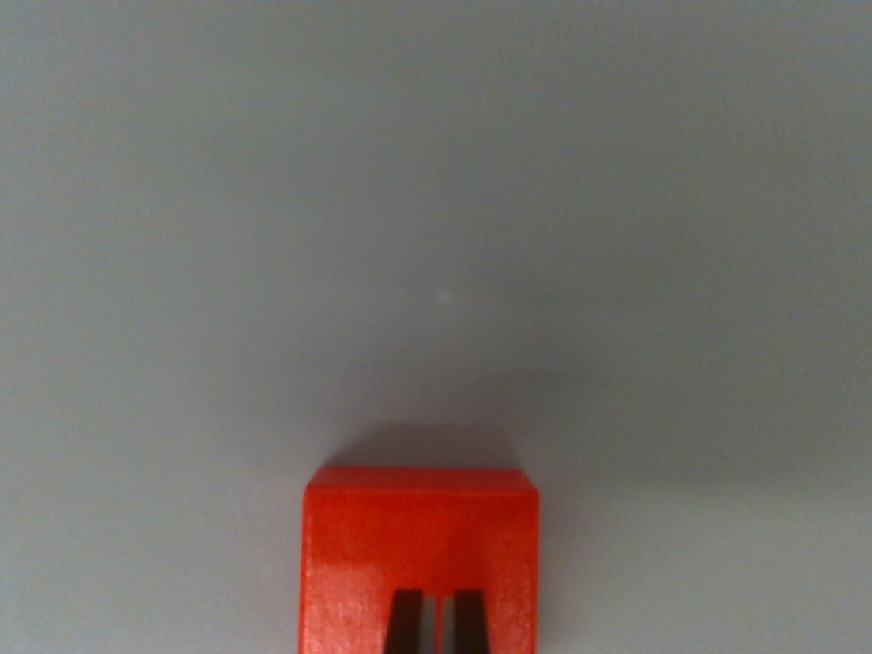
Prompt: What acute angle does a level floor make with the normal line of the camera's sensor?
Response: 88°

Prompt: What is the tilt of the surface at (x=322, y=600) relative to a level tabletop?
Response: 4°

